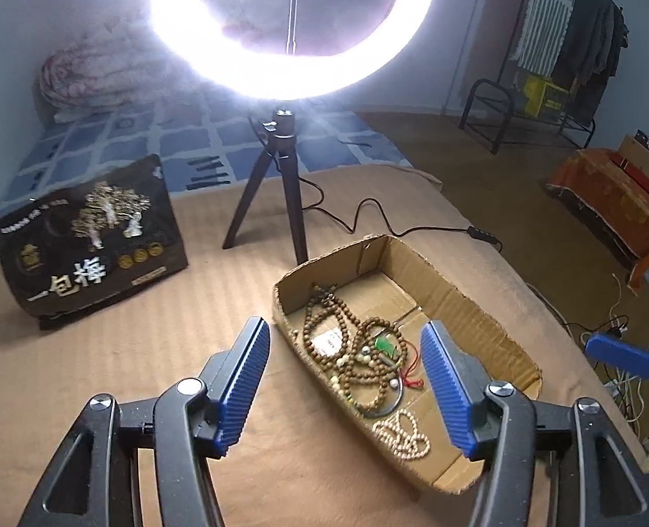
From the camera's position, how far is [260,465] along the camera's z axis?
24.5cm

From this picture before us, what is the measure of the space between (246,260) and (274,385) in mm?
176

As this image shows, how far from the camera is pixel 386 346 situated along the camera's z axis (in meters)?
0.34

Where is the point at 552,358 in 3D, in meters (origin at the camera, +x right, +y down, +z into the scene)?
(0.310, 0.137, 0.344)

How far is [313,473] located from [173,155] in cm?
63.0

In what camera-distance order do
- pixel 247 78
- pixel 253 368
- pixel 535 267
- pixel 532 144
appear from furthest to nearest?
pixel 532 144 → pixel 535 267 → pixel 247 78 → pixel 253 368

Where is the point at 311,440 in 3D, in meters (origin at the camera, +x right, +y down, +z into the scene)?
(-0.015, 0.167, 0.267)

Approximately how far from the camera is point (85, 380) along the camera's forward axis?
0.26m

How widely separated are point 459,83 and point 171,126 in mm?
1920

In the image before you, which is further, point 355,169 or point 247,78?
point 355,169

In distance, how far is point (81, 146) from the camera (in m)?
0.60

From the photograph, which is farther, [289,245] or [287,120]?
[289,245]

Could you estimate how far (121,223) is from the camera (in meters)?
0.30

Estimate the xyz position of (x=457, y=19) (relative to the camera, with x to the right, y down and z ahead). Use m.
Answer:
(0.800, -1.497, 1.412)

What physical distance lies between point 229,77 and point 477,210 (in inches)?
46.51

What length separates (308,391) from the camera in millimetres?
302

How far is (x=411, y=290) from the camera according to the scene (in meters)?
0.39

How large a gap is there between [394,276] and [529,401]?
33.7 centimetres

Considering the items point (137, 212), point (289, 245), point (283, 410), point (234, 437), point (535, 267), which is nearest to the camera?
point (234, 437)

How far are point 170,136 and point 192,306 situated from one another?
511 millimetres

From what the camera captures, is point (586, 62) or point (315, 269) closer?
point (315, 269)

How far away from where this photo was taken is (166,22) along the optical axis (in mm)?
179

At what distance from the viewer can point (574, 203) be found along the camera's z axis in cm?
125.9
